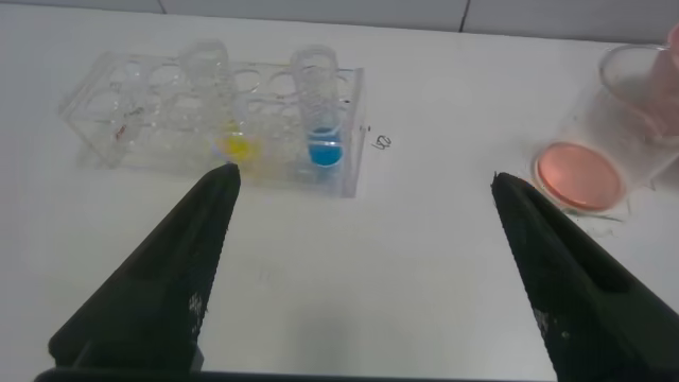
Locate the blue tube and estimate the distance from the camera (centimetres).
(325, 146), 27.3 centimeters

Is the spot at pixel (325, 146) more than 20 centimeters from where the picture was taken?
yes

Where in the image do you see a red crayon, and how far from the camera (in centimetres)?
red crayon not found

